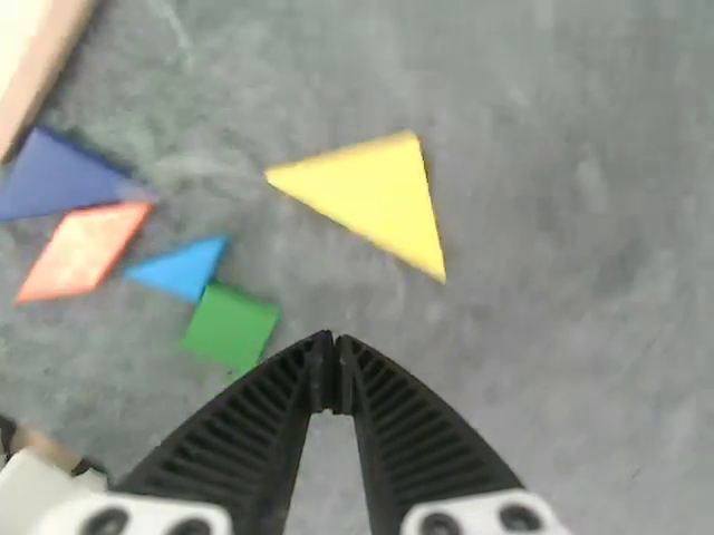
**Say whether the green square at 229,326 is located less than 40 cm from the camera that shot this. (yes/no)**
yes

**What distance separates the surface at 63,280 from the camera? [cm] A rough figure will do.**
22 cm

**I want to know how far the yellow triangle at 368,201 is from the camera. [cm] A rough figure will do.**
24 cm

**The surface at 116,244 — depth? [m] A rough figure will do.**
0.22 m

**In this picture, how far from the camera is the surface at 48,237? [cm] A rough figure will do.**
22 cm

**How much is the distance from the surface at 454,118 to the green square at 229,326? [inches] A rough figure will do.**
6 in

